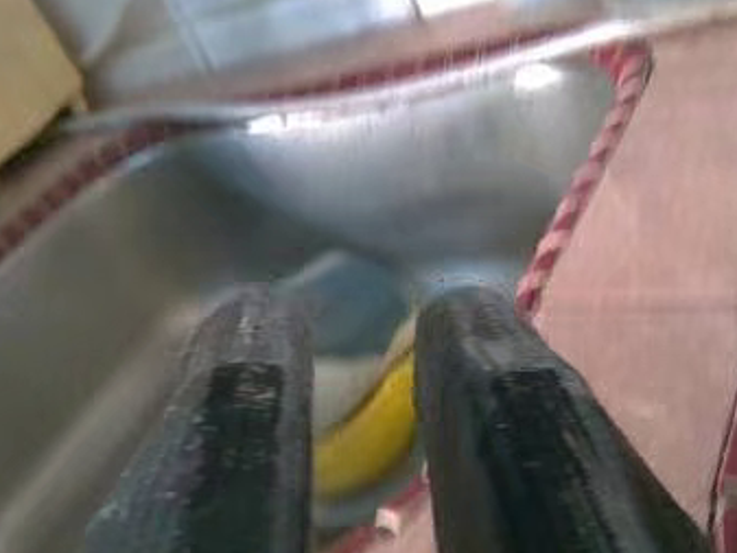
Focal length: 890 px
**Question:** Of the spot at (716, 38) and the spot at (167, 438), which lies nearer to the camera?
**Answer:** the spot at (167, 438)

**Question:** What's the camera depth reading for the spot at (254, 154)? A rough figure will do.
**Answer:** 576mm

**Question:** In this photo, does the spot at (204, 204) lie less than 500mm from the point the shot was taken from?
**Answer:** nope

**Question:** Estimate how far the spot at (252, 217) lies from the spot at (383, 9) in the physical scene. A rough figure will do.
**Answer:** 166mm

**Question:** Report the depth value at the spot at (252, 217). A rough figure will do.
**Answer:** 615mm

**Question:** how far away is the spot at (75, 298) from the camera in this shot
A rough figure will do.
**Answer:** 603mm

